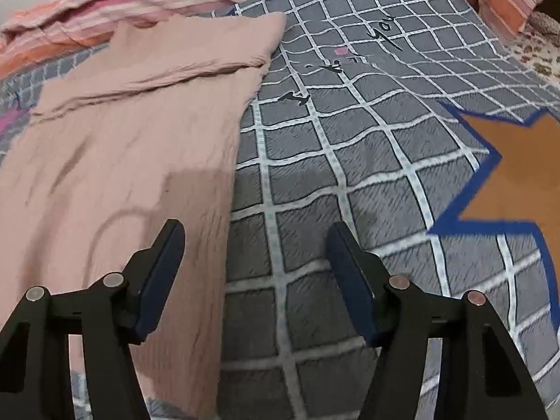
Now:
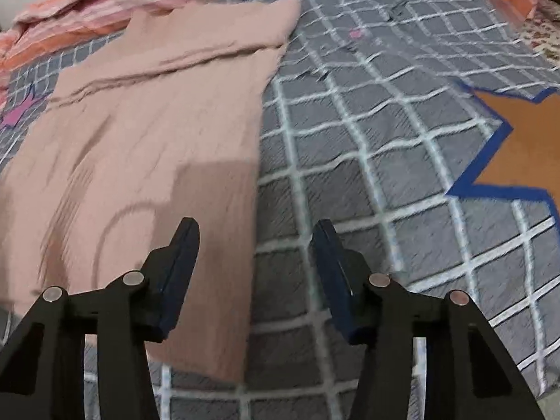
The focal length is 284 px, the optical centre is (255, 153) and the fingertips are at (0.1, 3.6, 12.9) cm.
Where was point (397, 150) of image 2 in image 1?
[378, 184]
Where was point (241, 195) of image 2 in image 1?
[215, 231]
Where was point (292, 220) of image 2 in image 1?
[266, 259]
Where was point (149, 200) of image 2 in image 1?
[125, 226]
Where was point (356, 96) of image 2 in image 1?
[338, 123]
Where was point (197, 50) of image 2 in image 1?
[178, 67]
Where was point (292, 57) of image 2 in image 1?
[274, 76]
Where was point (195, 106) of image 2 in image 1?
[174, 129]
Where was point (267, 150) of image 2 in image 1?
[242, 182]
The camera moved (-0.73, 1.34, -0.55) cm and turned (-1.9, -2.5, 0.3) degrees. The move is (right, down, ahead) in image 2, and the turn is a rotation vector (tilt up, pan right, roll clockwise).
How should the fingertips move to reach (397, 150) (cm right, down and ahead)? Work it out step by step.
Same point in image 1: (378, 184)
Lens distortion: too large to triangulate
Depth ≈ 14.4 cm
Right of the camera ≈ 7.9 cm
Down from the camera ≈ -0.2 cm
From the fingertips = (right, down, depth) - fingertips = (7.9, -0.2, 14.4) - (0.1, 3.6, 12.9) = (7.8, -3.8, 1.5) cm
Between the fingers? no
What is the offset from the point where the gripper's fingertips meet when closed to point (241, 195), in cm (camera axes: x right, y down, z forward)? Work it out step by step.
Same point in image 1: (215, 231)
Lens distortion: too large to triangulate
Depth ≈ 14.9 cm
Right of the camera = (x - centre x) * depth / focal length = (241 - 255) * 14.9 / 284 = -0.7 cm
Down from the camera = (y - centre y) * depth / focal length = (195 - 153) * 14.9 / 284 = 2.2 cm
From the fingertips = (right, down, depth) - fingertips = (-0.7, 2.2, 14.9) - (0.1, 3.6, 12.9) = (-0.8, -1.4, 2.0) cm
Between the fingers? no
